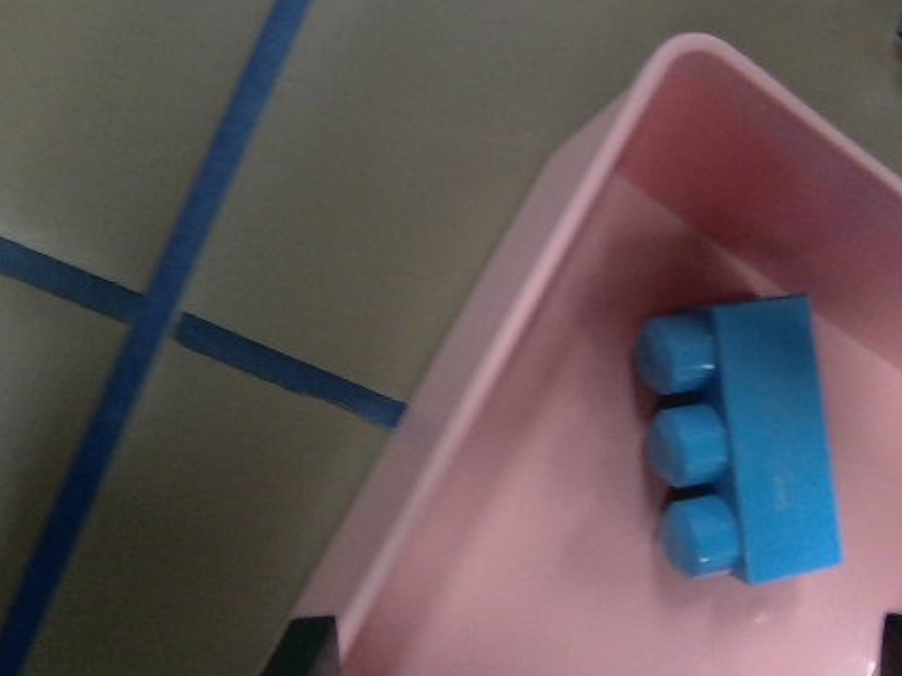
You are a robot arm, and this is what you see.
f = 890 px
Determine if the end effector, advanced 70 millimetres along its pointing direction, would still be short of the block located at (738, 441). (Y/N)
Y
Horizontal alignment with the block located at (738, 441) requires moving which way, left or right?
right
